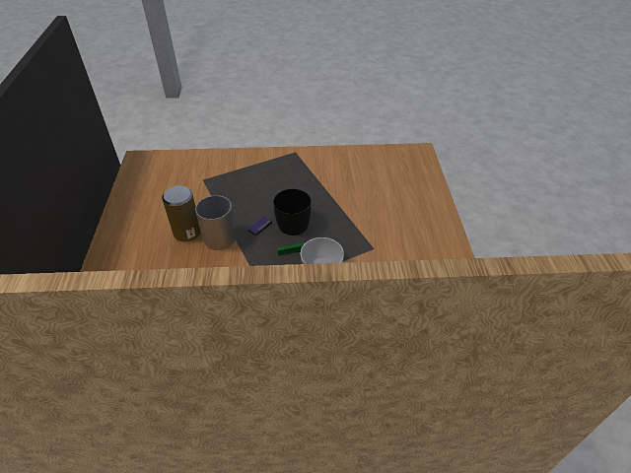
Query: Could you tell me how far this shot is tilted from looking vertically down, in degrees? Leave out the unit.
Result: 44
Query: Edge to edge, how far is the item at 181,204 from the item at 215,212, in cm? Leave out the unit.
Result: 1.1
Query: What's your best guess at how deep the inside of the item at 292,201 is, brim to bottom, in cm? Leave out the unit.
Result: 7.1
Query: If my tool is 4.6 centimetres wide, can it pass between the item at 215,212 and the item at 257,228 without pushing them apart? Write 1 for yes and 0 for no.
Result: 0
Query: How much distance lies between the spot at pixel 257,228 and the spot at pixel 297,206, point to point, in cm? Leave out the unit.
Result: 11.1
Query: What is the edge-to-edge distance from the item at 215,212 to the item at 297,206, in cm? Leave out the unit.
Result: 9.5
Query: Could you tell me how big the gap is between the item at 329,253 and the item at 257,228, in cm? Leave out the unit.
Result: 14.0
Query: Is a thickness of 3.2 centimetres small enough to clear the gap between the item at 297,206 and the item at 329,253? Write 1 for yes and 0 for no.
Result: 1
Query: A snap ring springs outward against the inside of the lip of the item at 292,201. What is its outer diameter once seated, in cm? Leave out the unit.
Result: 8.5
